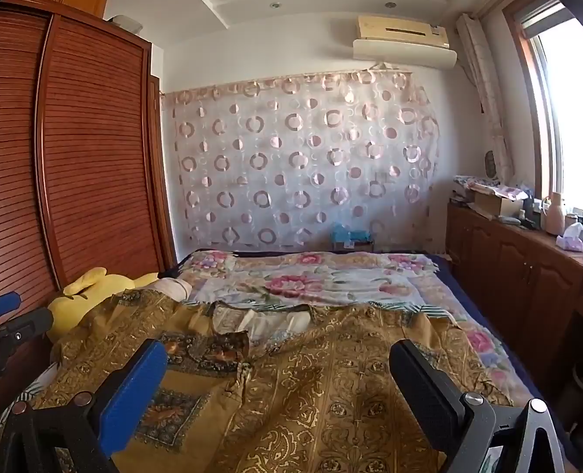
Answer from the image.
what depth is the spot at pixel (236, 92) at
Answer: About 194.1 centimeters
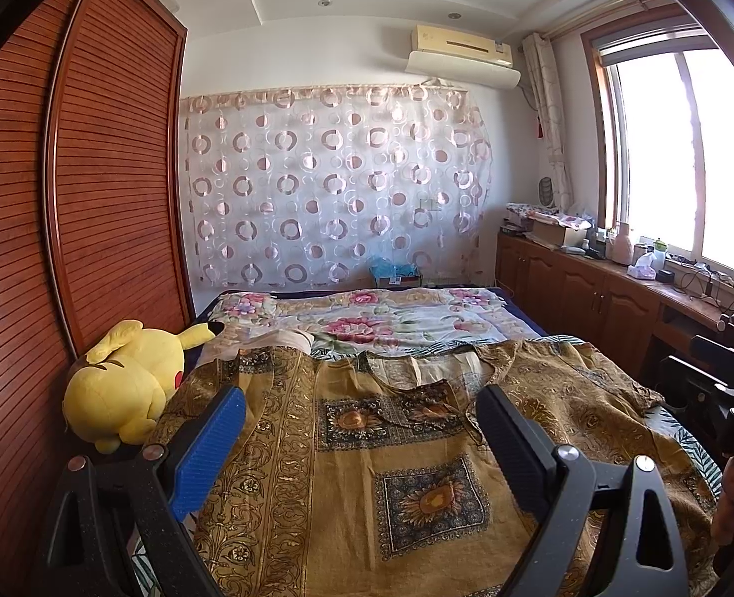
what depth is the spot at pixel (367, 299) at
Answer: About 144.0 centimeters
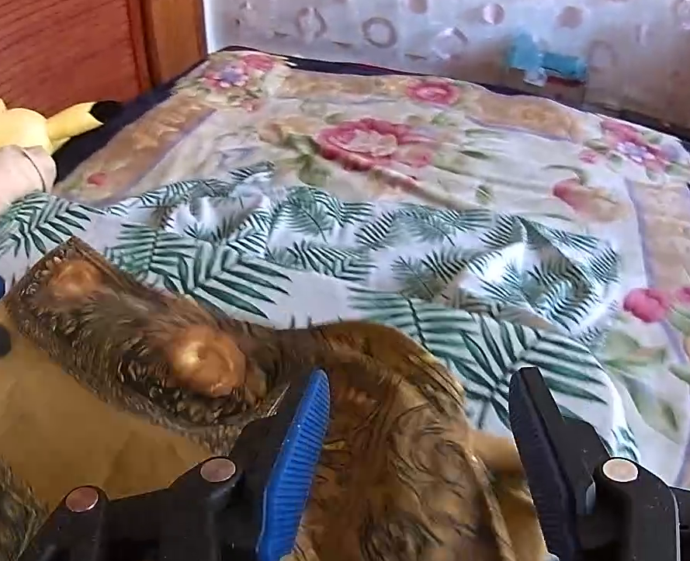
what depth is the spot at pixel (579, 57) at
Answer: About 154.7 centimeters
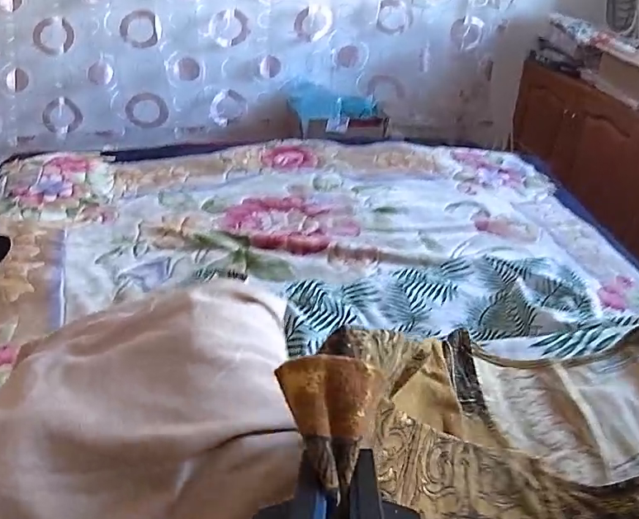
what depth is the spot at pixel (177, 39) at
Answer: About 161.3 centimeters
